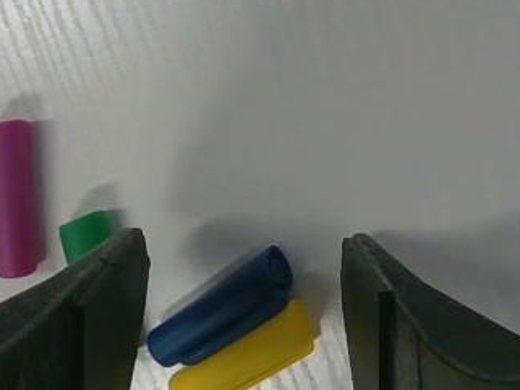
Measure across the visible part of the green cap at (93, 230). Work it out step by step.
Actual size ≈ 1.5 cm
Edge pixels: (62, 246), (114, 220)
Size in the image = √((114 − 62)² + (246 − 220)²) = 58 px
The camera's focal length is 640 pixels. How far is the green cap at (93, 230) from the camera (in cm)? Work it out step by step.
Depth = focal length × actual size ÷ size in the image = 640 × 1.5 ÷ 58 = 16.6 cm
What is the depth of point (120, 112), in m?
0.16
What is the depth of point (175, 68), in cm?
15.6
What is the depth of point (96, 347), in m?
0.11
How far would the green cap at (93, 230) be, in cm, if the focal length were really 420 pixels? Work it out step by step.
Depth = focal length × actual size ÷ size in the image = 420 × 1.5 ÷ 58 = 10.9 cm
